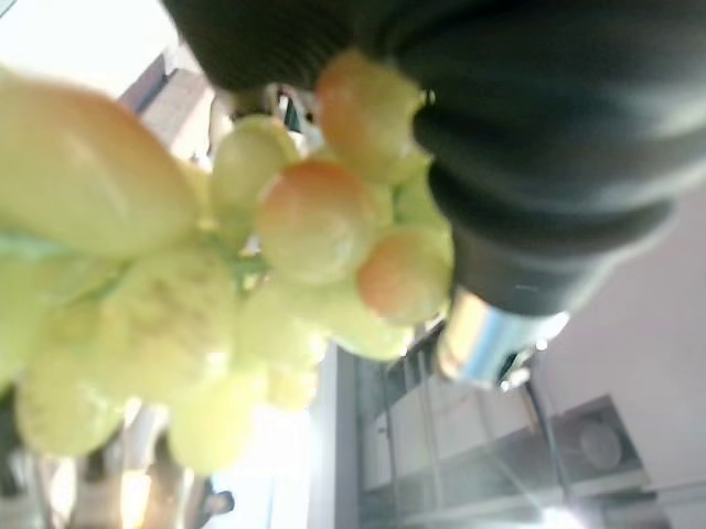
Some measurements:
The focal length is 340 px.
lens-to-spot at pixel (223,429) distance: 9 centimeters
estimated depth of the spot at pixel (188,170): 8 centimeters
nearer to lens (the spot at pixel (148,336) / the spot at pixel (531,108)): the spot at pixel (531,108)
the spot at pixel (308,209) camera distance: 7 centimeters
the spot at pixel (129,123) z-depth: 7 centimeters
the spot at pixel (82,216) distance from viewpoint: 6 centimeters
